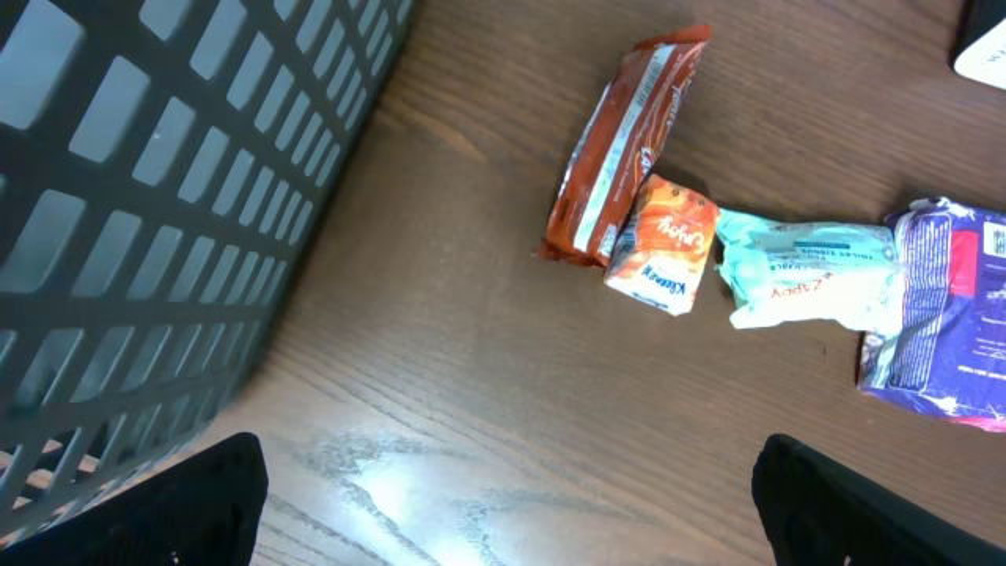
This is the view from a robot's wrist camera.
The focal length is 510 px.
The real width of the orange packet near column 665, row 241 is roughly 5.3 cm.
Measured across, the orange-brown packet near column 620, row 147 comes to 4.7 cm.
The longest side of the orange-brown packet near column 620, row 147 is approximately 16.0 cm.
